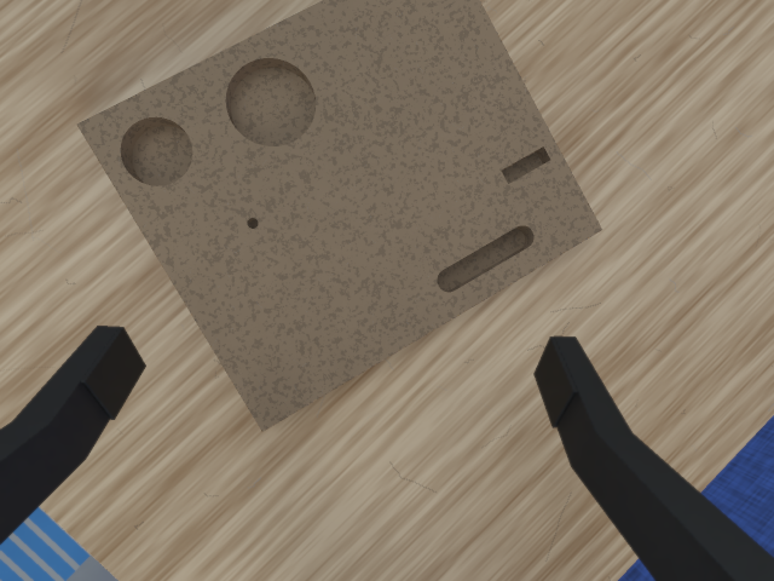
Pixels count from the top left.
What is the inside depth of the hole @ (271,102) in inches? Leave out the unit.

0.3

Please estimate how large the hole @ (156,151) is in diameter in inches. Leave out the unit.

1.2

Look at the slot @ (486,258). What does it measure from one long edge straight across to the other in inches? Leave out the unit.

0.5

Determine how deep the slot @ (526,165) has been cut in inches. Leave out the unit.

0.3

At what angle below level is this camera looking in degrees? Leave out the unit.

85

